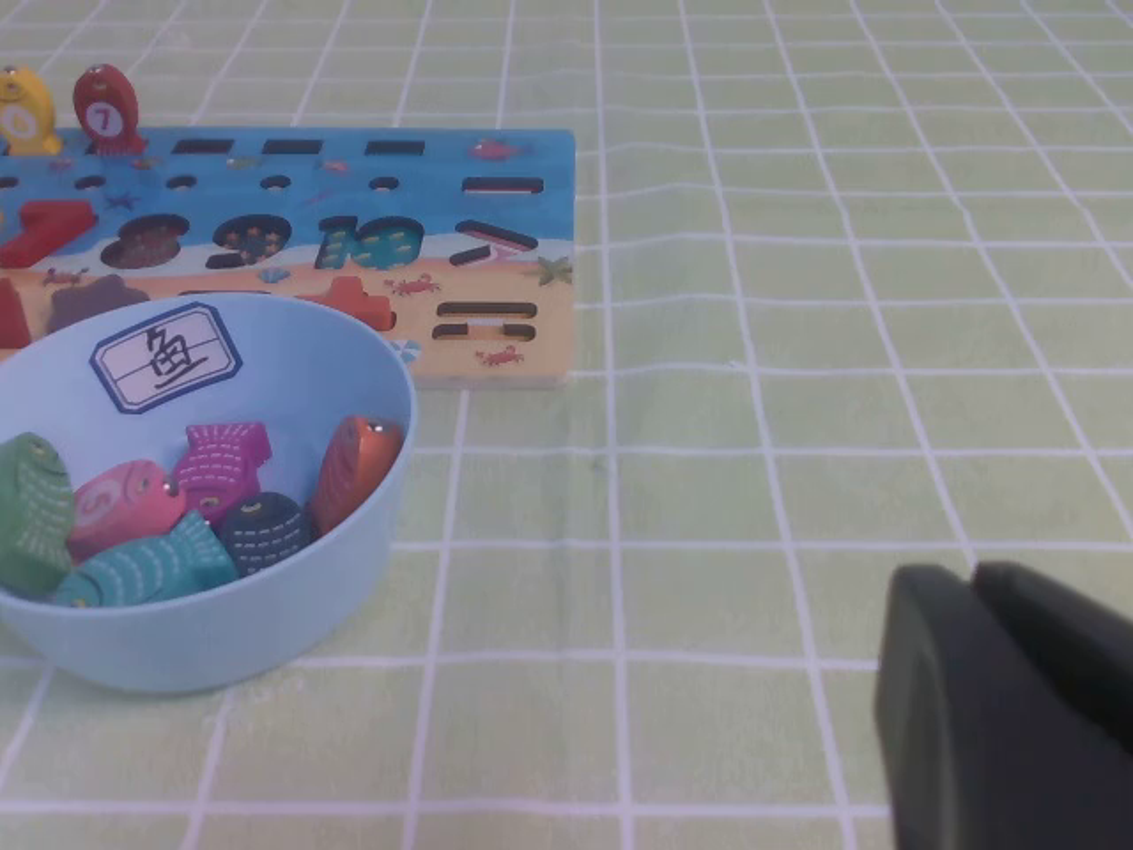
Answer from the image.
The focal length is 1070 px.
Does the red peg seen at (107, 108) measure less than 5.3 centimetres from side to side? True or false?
True

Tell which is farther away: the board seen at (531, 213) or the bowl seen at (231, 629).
The board

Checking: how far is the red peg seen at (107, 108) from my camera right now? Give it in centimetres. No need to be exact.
46 centimetres

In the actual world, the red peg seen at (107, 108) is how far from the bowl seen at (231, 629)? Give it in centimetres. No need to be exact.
31 centimetres

